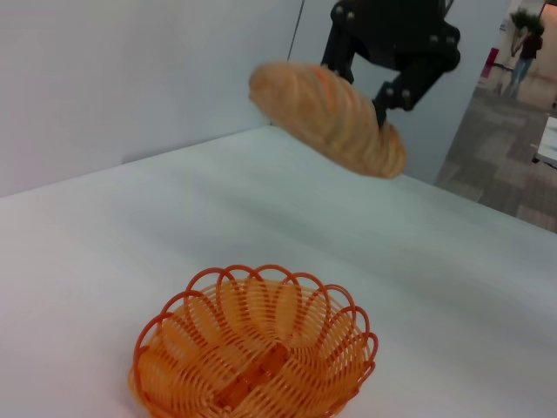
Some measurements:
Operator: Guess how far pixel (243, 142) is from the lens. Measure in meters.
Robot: about 0.836 m
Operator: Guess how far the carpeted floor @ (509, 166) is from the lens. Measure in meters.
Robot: about 3.834 m
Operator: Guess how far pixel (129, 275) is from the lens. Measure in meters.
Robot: about 0.434 m
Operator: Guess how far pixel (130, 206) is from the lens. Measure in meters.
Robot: about 0.545 m
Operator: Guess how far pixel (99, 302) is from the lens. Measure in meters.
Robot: about 0.394 m
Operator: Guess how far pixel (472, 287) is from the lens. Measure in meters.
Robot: about 0.564 m
